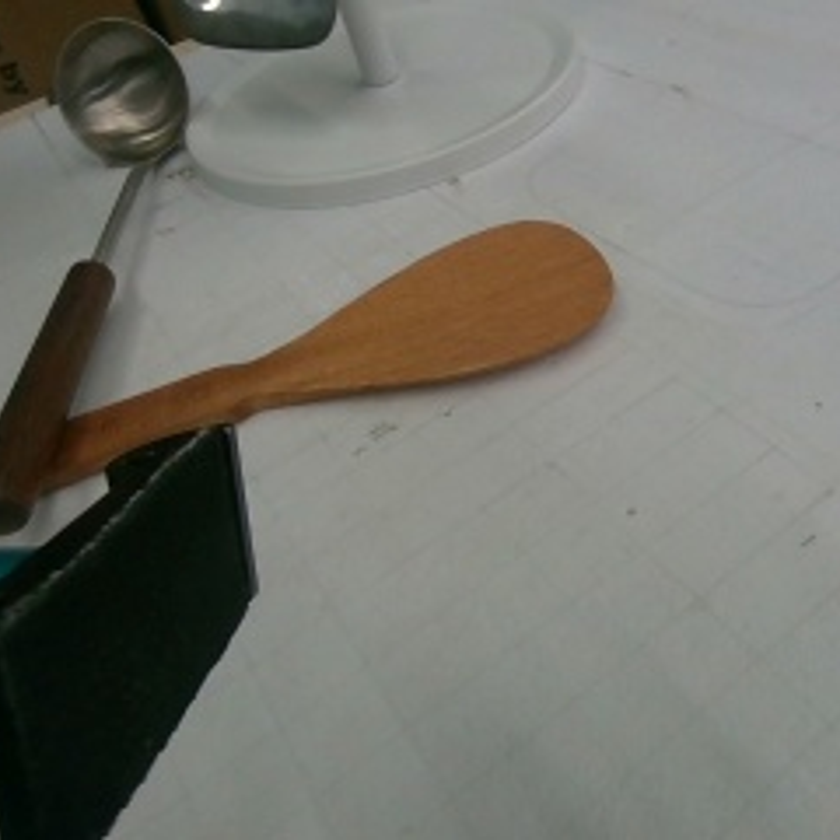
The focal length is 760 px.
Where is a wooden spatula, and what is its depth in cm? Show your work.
Location: (498, 299)
Endpoints: (62, 443), (603, 263)
Apparent size = sqrt((603 - 62)^2 + (443 - 263)^2) = 570 px
True size: about 18.8 cm
Depth = focal length * true size / apparent size = 760 * 18.8 / 570 = 25.1 cm
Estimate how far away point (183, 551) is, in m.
0.077
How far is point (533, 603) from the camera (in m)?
0.187
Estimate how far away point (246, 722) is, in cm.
17.8
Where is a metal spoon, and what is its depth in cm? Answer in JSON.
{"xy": [117, 75], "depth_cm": 39.1}
